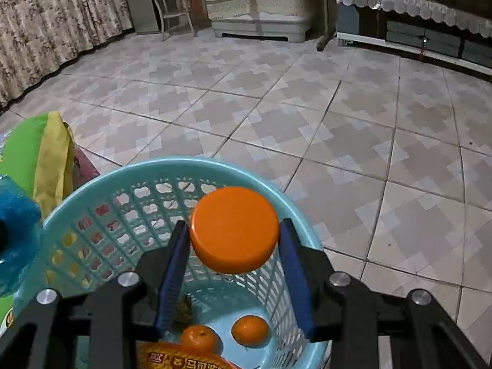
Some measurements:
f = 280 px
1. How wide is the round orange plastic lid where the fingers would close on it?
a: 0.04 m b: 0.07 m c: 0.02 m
a
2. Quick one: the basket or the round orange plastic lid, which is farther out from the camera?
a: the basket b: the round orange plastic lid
a
